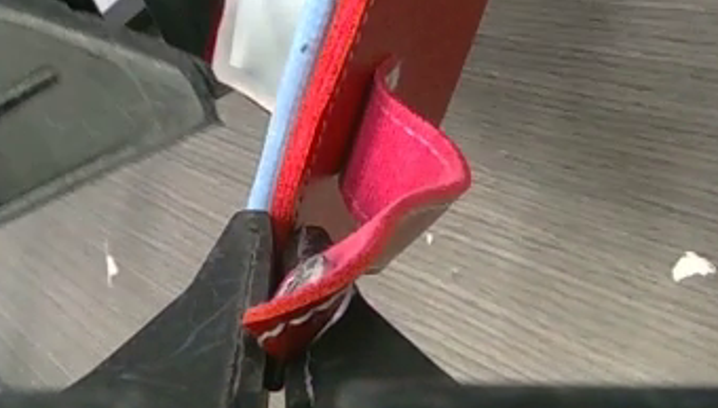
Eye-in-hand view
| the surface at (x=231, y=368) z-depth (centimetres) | 8.5 |
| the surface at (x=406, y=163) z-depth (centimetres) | 13.0 |
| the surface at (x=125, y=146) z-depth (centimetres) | 18.0 |
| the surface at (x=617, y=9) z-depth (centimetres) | 24.0 |
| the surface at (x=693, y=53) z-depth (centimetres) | 22.5 |
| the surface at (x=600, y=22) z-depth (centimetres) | 24.3 |
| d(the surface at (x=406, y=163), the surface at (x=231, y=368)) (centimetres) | 5.3 |
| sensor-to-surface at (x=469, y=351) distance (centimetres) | 26.9 |
